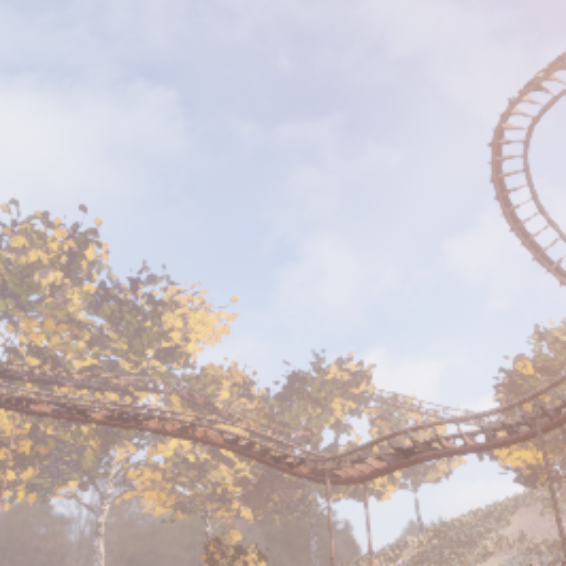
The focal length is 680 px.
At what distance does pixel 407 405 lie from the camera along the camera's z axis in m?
77.0

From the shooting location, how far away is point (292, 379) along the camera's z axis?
6521cm

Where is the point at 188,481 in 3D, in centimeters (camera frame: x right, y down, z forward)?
(-843, 1910, 7286)

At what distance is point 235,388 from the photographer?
74529 mm

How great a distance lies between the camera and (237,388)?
74.6 m

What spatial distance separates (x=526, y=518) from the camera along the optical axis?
221 feet

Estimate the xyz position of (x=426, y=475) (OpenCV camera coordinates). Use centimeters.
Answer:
(1556, 1962, 7221)

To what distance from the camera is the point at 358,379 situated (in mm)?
65476

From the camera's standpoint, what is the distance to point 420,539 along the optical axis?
7206 cm

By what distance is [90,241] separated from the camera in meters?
76.1

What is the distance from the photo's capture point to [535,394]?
24487mm

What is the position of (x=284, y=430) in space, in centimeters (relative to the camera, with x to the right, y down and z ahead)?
(73, 1191, 5932)

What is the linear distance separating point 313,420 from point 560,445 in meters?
24.3
